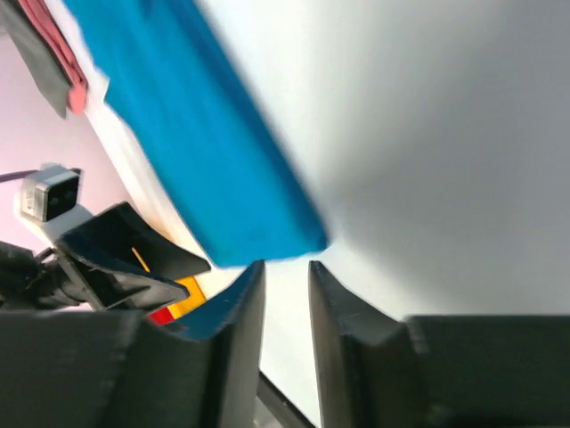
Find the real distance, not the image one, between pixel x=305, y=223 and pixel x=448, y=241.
around 8.8 centimetres
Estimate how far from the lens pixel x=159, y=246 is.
around 33.4 centimetres
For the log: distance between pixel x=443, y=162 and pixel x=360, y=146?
around 3.9 centimetres
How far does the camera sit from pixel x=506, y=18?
around 8.7 centimetres
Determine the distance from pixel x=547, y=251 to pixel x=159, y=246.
around 30.9 centimetres
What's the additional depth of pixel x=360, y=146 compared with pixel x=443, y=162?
around 2.9 centimetres
